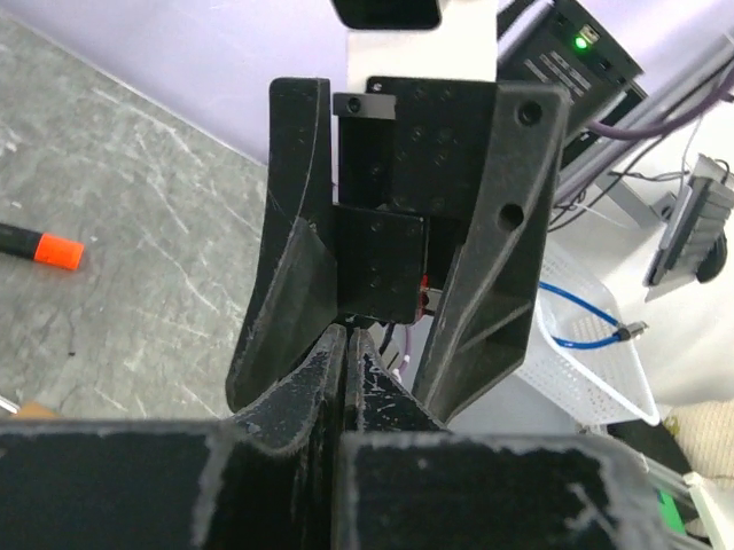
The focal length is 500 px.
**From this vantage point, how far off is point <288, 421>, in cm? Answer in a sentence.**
Point <288, 421> has a depth from the camera of 7.9 cm.

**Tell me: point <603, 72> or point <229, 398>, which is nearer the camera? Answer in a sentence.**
In this photo, of point <603, 72> and point <229, 398>, the one closer to the camera is point <229, 398>.

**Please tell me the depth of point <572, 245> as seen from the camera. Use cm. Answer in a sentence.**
The camera is separated from point <572, 245> by 99.7 cm.

